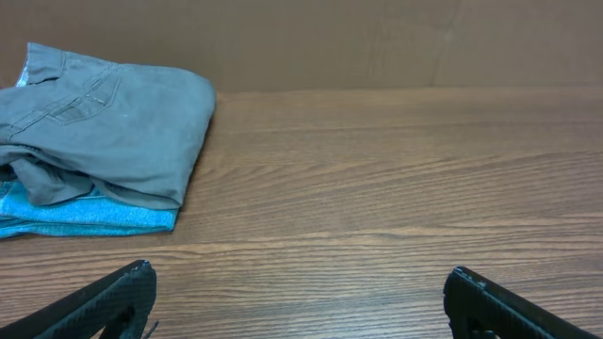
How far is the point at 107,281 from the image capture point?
76 millimetres

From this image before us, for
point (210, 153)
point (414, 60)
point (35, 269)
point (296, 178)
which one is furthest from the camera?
point (414, 60)

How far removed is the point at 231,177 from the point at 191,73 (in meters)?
0.203

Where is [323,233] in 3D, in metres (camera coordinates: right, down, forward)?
(0.021, 0.064, 0.313)

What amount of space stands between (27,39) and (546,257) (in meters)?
0.781

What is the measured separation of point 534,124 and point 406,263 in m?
0.410

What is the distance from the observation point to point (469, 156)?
1.417 feet

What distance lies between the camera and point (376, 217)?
0.332m

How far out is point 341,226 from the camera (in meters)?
0.321

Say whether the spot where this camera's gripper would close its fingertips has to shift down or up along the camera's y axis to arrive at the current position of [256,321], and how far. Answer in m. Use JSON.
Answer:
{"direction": "down", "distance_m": 0.085}

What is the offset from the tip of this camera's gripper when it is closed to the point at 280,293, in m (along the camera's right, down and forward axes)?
(-0.018, 0.071, 0.164)

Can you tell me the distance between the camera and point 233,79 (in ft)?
1.897

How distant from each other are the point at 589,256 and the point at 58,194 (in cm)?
51.9

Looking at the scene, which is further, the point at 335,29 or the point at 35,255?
the point at 335,29

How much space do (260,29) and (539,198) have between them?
0.483 meters

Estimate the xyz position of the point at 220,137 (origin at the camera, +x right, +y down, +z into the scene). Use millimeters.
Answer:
(-122, -48, 452)

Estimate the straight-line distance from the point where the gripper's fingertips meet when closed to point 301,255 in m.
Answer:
0.201

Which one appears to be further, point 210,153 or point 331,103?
point 331,103

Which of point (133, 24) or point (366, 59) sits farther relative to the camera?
point (366, 59)

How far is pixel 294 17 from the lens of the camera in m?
0.525

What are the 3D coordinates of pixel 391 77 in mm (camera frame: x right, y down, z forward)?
(179, -187, 614)

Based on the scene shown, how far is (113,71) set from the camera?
41.7cm

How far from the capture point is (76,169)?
0.934 feet

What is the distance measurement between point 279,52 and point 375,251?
0.410 metres

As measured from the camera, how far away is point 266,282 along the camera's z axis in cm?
26.6

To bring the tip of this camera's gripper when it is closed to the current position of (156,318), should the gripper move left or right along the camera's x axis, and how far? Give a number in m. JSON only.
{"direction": "left", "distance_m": 0.114}

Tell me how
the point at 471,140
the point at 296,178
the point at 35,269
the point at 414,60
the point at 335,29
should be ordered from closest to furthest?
the point at 35,269
the point at 296,178
the point at 471,140
the point at 335,29
the point at 414,60
